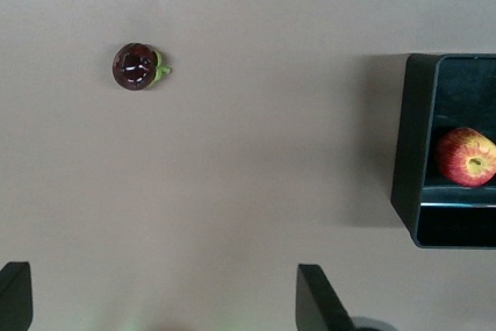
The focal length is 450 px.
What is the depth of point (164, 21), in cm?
60.7
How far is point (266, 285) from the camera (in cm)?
69.4
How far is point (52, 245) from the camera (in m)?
0.696
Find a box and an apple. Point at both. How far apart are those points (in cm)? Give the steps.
Box: at (410, 138), depth ≈ 57.6 cm
Apple: at (467, 157), depth ≈ 56.1 cm
Offset in the image plane ≈ 6.9 cm
Depth offset = 57.6 - 56.1 = 1.5 cm
Straight-line distance = √(offset in the image plane² + depth offset²) = √(6.9² + 1.5²) = 7.1 cm
